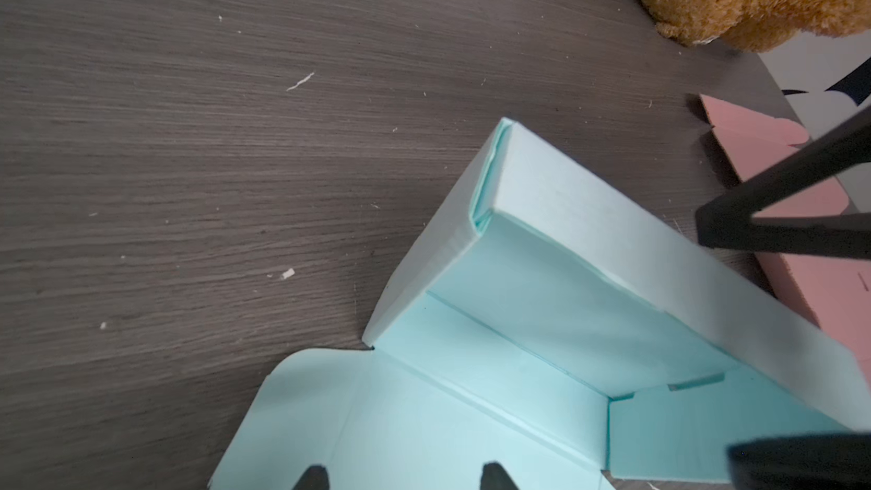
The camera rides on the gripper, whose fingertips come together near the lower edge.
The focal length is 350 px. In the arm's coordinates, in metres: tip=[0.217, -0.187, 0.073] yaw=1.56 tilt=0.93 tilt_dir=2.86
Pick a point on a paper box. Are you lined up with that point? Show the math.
Paper box: pixel (574, 347)
Where the gripper would land if lowered vertically: (347, 475)
Error right in the picture: about 0.102 m
Error up in the picture: about 0.052 m
Picture right, in the arm's axes = (cos(yaw), sin(yaw)) = (cos(1.56), sin(1.56)) = (0.011, 1.000)
Picture up, in the arm's axes = (-sin(yaw), cos(yaw)) = (-1.000, 0.011)
Move = error right * picture right + error up * picture up = 0.102 * (0.011, 1.000) + 0.052 * (-1.000, 0.011) = (-0.051, 0.103) m
New position = tip + move = (0.217, -0.187) + (-0.051, 0.103) = (0.166, -0.084) m
Length of the move = sqrt((-0.051)^2 + 0.103^2) = 0.115 m
Lined up (within 0.02 m)? 0.115 >= 0.02, so no
